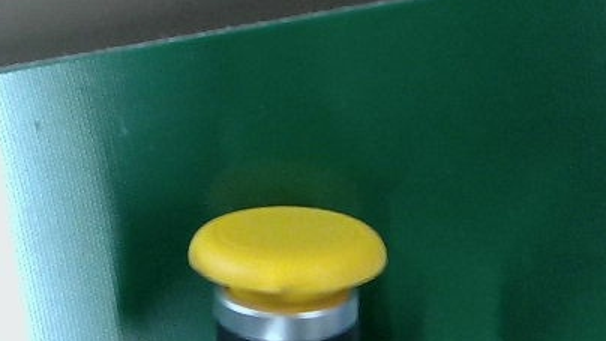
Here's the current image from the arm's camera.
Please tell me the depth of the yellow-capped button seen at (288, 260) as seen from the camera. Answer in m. Around 0.140 metres.
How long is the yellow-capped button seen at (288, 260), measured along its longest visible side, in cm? around 4.2 centimetres
